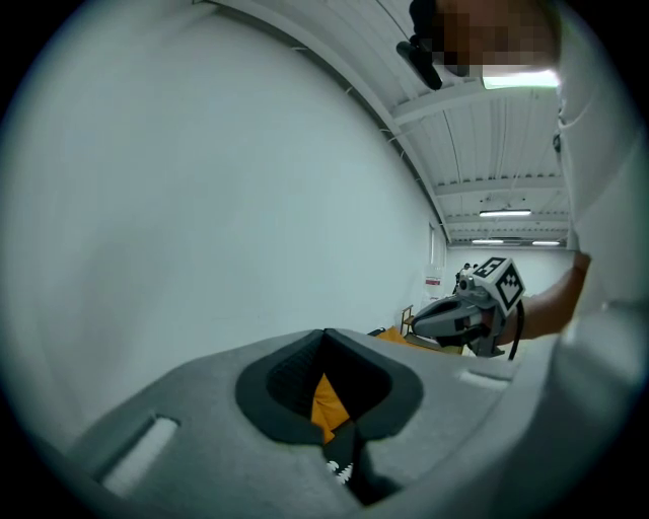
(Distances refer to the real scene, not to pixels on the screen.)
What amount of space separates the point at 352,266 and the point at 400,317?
3.959 ft

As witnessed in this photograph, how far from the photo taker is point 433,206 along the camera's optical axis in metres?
3.306

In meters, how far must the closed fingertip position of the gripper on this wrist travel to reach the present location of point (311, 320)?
0.754

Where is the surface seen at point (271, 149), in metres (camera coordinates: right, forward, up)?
(-0.261, 0.634, 0.537)

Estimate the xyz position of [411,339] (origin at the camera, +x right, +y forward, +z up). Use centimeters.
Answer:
(103.3, 156.5, -96.0)

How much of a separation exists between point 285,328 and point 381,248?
41.57 inches

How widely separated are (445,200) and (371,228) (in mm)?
3213

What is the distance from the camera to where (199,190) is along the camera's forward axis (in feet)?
1.454

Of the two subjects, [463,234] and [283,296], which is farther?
[463,234]

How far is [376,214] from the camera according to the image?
1287 mm

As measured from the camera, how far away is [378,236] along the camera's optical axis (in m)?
1.303

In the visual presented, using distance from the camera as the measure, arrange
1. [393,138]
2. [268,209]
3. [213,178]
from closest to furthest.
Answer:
[213,178]
[268,209]
[393,138]

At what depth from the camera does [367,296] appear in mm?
1185

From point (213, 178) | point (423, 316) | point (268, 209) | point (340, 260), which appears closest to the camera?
point (423, 316)

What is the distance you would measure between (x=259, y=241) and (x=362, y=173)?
101.0cm

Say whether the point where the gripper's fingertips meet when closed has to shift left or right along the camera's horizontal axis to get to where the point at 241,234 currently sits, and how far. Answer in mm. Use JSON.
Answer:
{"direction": "left", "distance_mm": 341}

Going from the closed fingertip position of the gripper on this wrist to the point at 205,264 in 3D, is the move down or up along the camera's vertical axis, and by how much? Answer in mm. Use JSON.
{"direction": "up", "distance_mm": 35}

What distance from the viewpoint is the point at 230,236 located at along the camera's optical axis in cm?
53.9

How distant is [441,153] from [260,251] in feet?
8.988

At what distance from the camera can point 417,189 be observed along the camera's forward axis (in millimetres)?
2301

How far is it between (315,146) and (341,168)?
237mm

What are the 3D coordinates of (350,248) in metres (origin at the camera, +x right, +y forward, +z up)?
(0.175, 1.028, 0.068)

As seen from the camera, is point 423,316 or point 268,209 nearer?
point 423,316

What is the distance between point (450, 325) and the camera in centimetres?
17.6

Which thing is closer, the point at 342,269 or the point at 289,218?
the point at 289,218

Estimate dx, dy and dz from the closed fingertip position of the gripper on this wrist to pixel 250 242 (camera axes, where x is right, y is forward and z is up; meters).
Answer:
(-0.312, 0.486, 0.120)

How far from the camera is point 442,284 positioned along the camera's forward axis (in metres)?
1.812
